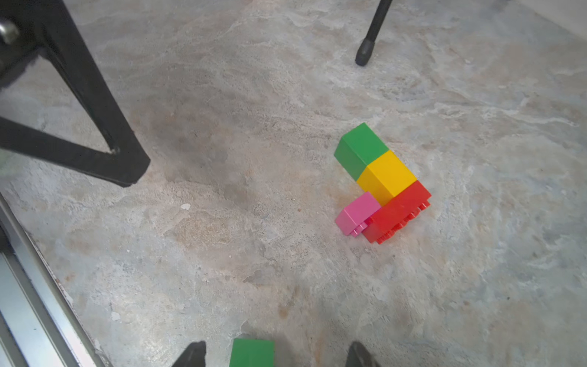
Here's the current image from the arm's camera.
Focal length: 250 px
Please tell me the depth of the surface at (94,306) as seen from the camera. Use centimetres. -> 20.3 cm
Using depth, how far is the surface at (94,306) from the surface at (298,164) (centimetres)? -> 23.6 cm
What's the distance from my viewpoint to the surface at (226,125) (centimetres)? -> 30.2 cm
Is the surface at (298,164) or is the surface at (439,51) the farther one from the camera? -> the surface at (439,51)
